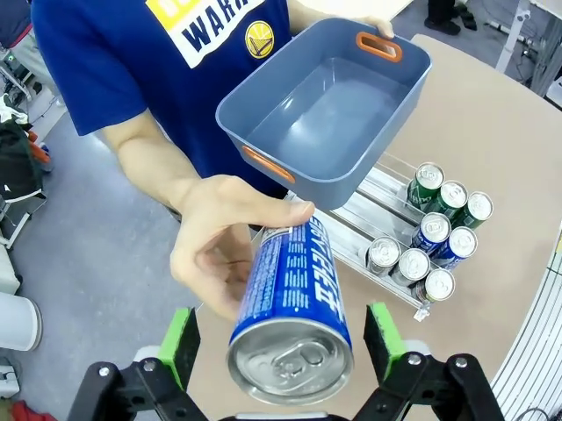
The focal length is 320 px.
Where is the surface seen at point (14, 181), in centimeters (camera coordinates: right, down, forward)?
(-164.4, -19.7, 143.4)

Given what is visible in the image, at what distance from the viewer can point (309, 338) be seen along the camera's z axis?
129 mm

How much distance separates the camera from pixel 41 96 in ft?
8.272

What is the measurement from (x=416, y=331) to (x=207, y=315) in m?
0.425

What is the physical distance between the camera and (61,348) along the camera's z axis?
1.507 metres

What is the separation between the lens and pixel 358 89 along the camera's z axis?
1.551 ft

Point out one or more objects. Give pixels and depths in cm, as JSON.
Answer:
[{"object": "can", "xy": [294, 297], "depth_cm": 13.2}]

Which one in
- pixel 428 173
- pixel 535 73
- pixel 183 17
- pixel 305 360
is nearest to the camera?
pixel 305 360

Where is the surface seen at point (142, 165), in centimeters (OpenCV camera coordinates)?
(-17.7, -6.1, 37.2)

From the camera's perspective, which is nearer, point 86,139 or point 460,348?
point 460,348

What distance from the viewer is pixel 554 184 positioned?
581mm

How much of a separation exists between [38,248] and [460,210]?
8.182ft

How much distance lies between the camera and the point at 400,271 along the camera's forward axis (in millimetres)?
482

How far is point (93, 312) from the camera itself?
5.171 ft

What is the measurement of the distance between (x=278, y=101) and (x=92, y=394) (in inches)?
18.07

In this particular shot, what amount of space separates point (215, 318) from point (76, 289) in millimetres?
1557

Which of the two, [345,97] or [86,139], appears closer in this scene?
[345,97]

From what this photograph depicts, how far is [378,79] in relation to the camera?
0.471 meters
